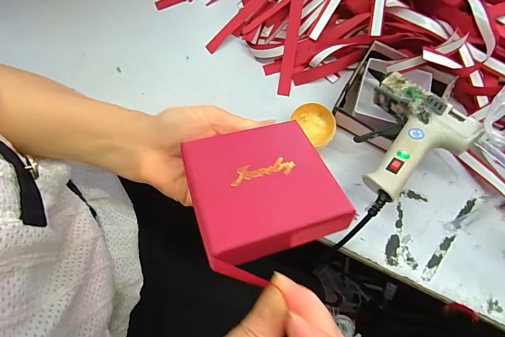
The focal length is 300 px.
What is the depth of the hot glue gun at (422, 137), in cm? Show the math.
Edges: (438, 96), (377, 193)
Real size ≈ 11.7 cm
Apparent size = √((438 - 377)² + (193 - 96)²) = 115 px
Distance = focal length · real size / apparent size = 300 · 11.7 / 115 = 30.5 cm
